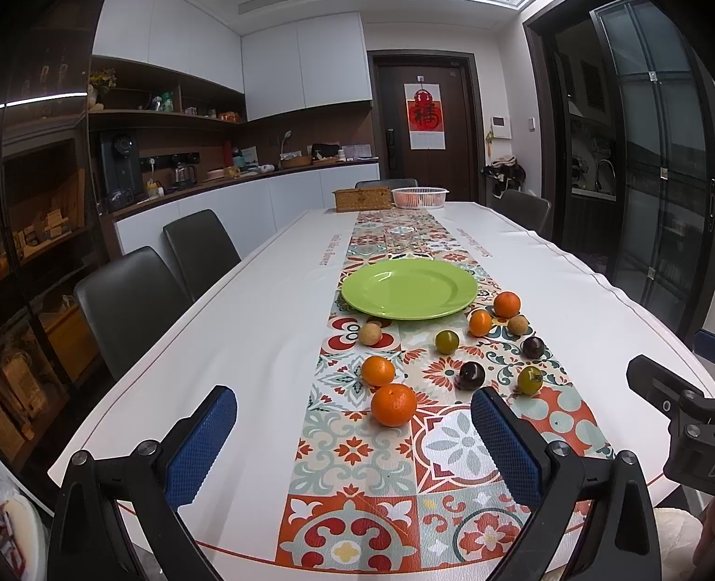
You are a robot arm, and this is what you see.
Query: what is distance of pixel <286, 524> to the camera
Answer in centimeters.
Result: About 15.0 cm.
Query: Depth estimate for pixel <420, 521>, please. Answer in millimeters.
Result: About 147 mm.
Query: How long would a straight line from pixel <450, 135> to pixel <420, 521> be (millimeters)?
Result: About 2835 mm.
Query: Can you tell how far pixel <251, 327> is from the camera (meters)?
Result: About 0.415 m.
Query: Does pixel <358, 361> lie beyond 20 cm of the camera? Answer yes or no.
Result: Yes.
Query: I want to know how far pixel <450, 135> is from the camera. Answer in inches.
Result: About 90.9 in.
